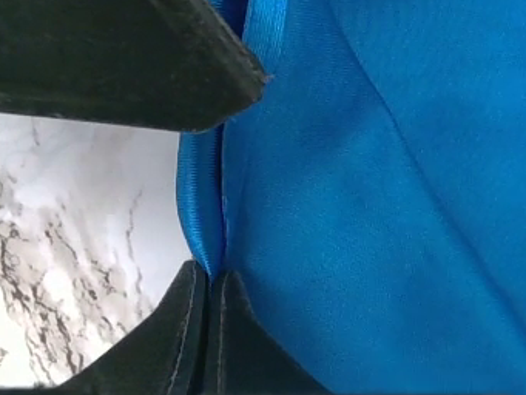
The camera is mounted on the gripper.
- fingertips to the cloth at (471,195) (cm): 7.1
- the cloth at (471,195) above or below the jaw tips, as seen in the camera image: above
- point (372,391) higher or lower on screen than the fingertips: lower
